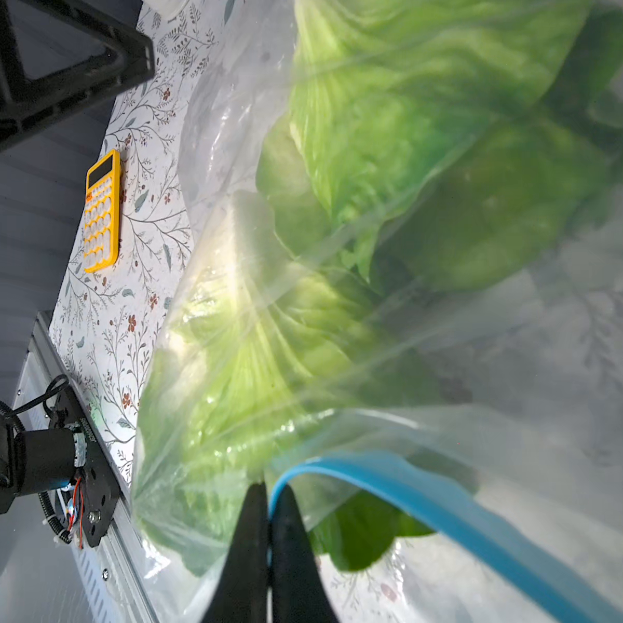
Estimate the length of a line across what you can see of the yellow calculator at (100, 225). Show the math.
True size ≈ 14.3 cm
Endpoints: (99, 269), (103, 156)
Size in pixels = √((103 - 99)² + (269 - 156)²) = 113 px
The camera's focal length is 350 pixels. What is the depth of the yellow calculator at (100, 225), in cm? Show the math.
Distance = focal length · true size / size in pixels = 350 · 14.3 / 113 = 44.3 cm
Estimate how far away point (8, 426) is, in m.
0.367
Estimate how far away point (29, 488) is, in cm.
36.4
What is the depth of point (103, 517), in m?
0.354
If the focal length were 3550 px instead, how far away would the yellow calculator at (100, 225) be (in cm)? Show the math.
Distance = focal length · true size / size in pixels = 3550 · 14.3 / 113 = 449.2 cm
